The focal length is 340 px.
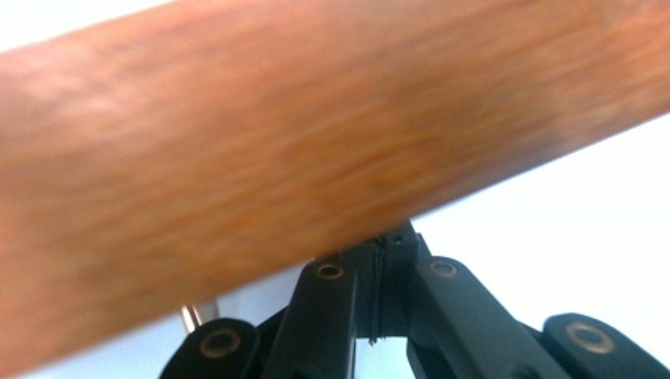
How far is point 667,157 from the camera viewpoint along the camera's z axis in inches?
5.88
